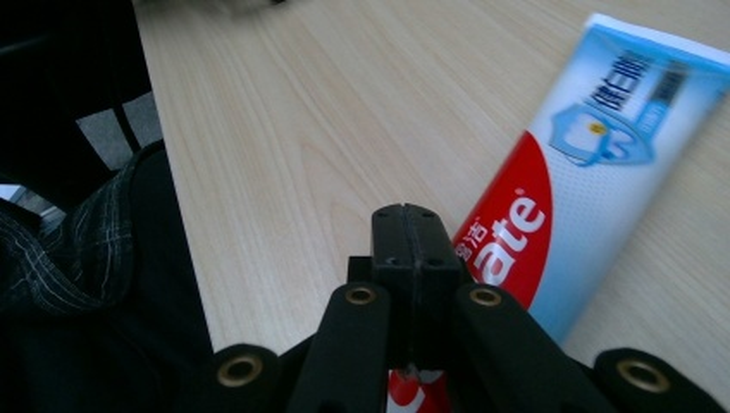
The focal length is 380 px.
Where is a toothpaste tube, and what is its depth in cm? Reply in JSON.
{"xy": [632, 92], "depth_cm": 13.4}
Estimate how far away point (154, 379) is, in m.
0.233
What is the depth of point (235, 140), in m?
0.199
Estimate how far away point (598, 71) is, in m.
0.143
